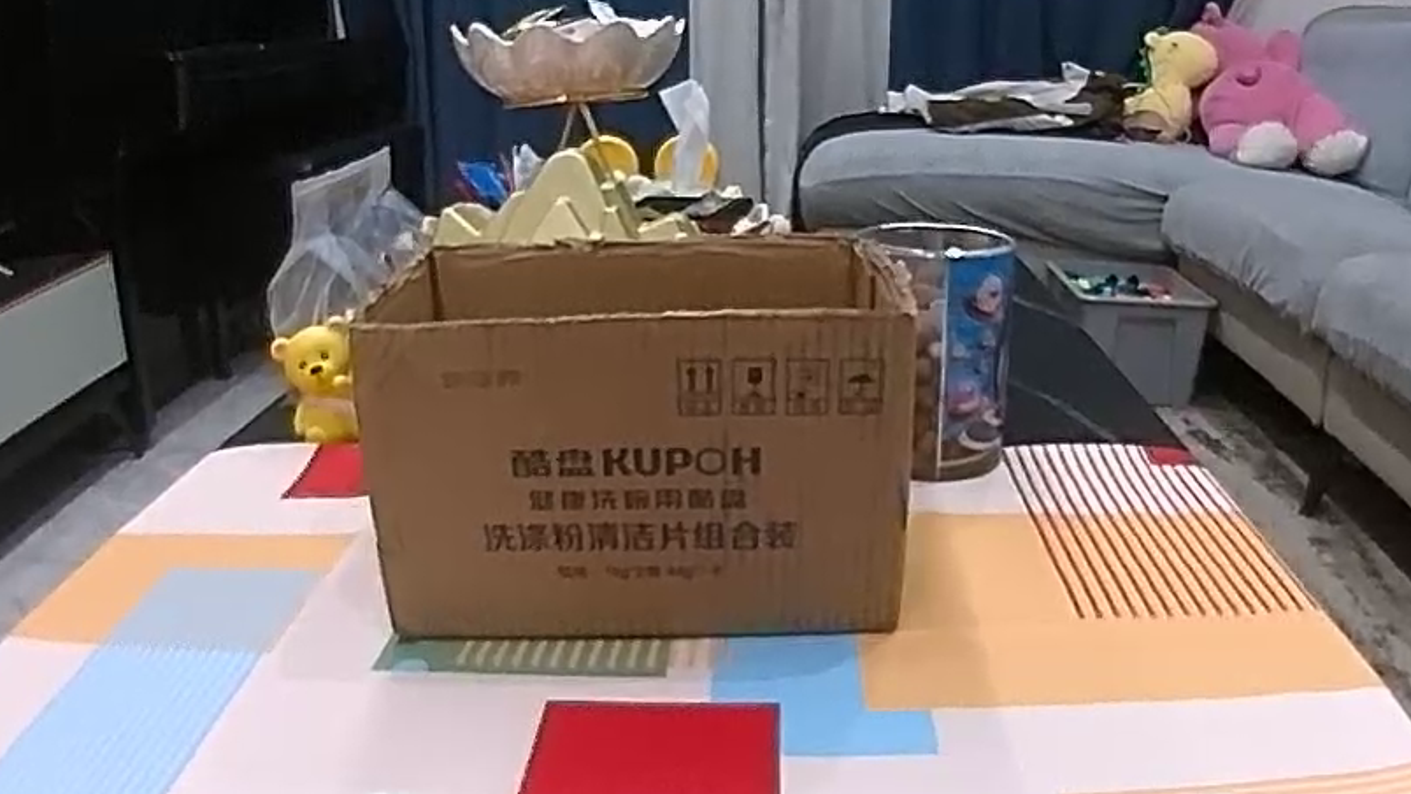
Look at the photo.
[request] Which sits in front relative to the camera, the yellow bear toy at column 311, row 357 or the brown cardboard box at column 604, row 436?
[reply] the brown cardboard box
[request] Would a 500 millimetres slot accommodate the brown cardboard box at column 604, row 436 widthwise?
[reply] yes
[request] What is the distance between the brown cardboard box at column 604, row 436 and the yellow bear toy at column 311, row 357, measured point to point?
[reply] 36.1 centimetres
